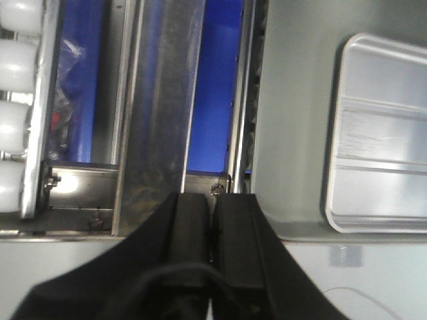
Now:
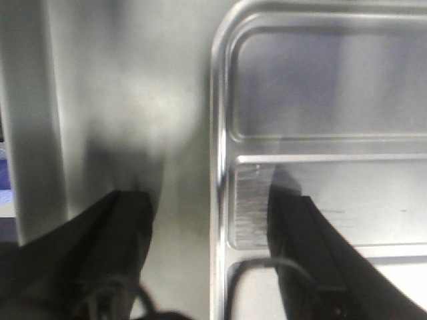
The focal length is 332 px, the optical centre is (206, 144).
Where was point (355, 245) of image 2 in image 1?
[398, 163]
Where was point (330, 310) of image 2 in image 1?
on the gripper
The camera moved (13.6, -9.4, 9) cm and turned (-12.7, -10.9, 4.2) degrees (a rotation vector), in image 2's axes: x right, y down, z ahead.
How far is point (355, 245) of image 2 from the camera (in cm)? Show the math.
In image 1: (398, 163)
Lens distortion: small
With the camera's turn undone = (398, 163) rotated by (12.7, 10.9, -4.2) degrees = (497, 67)
Disparity in y = 67 - 245 = -178 px
Pixels from centre = 67 - 144 = -77 px
Depth = (focal length * move down - pixels from centre * move ahead) / disparity = (332 * (-9.4) - (-77) * 9) / (-178) = (-3120.8 - (-693)) / (-178) = -2427.8 / (-178) = 13.6 cm
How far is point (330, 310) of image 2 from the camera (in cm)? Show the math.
In image 1: it moves with the camera, so can't triangulate
Depth ≈ 7.0 cm
